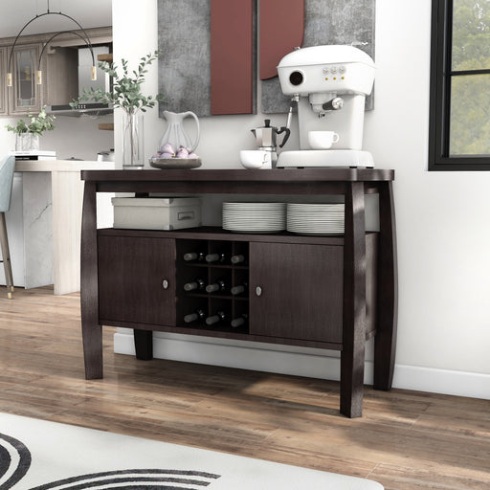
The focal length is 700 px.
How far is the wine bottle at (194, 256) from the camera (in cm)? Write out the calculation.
Edge pixels: (183, 257), (205, 255)
True size ≈ 9.1 cm
Apparent size = √((205 − 183)² + (257 − 255)²) = 22 px
Depth = focal length × true size ÷ apparent size = 700 × 9.1 ÷ 22 = 289.5 cm
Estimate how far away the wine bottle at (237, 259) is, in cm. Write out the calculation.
Edge pixels: (230, 259), (244, 259)
True size ≈ 5.6 cm
Apparent size = 244 − 230 = 14 px
Depth = focal length × true size ÷ apparent size = 700 × 5.6 ÷ 14 = 280.0 cm
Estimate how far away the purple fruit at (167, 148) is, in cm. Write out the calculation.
Edge pixels: (159, 150), (174, 150)
True size ≈ 6.5 cm
Apparent size = 174 − 159 = 15 px
Depth = focal length × true size ÷ apparent size = 700 × 6.5 ÷ 15 = 303.3 cm
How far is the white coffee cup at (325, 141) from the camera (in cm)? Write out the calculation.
Edge pixels: (308, 139), (339, 139)
True size ≈ 12.0 cm
Apparent size = 339 − 308 = 31 px
Depth = focal length × true size ÷ apparent size = 700 × 12.0 ÷ 31 = 271.0 cm
